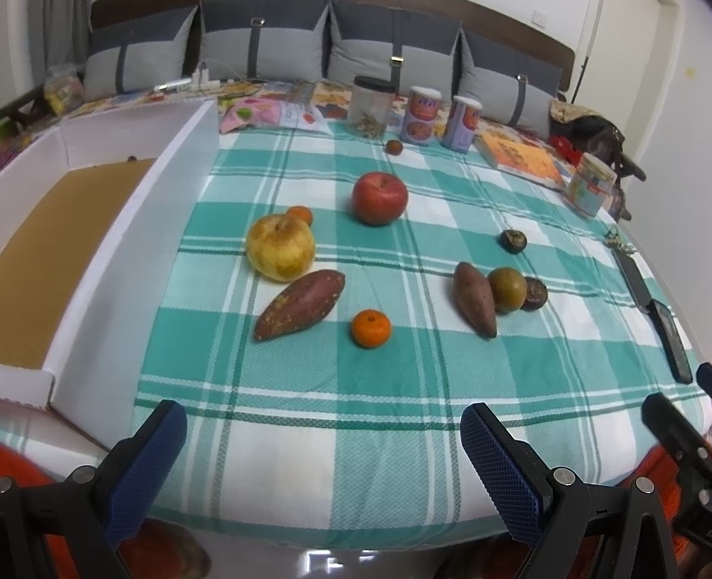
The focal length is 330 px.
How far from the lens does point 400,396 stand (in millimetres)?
256

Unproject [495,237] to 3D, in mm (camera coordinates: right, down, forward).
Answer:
(202, -77, 450)

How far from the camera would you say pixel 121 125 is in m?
0.40

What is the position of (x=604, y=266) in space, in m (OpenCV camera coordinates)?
(0.450, -0.048, 0.478)

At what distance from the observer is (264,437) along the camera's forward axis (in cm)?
21.4

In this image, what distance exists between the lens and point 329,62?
1.21 meters

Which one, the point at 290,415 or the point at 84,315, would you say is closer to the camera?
the point at 84,315

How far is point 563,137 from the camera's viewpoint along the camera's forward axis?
4.088ft

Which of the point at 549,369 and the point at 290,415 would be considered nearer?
the point at 290,415

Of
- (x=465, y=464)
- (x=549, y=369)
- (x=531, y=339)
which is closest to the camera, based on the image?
(x=465, y=464)

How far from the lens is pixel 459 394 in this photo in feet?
0.87

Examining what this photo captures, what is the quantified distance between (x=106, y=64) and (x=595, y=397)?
1.89 metres

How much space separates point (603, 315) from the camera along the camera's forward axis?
385mm

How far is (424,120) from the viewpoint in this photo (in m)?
0.60

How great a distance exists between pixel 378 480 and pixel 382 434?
36mm

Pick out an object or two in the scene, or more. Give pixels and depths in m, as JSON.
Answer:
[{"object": "green checked tablecloth", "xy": [326, 384], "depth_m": 0.253}, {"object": "white open box", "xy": [110, 254], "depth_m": 0.176}, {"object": "yellow apple", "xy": [280, 247], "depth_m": 0.287}, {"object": "red apple", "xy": [378, 198], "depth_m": 0.374}, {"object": "brown-green round fruit", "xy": [507, 289], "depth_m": 0.321}]

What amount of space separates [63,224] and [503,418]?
1.865ft

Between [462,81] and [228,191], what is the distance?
1386 millimetres
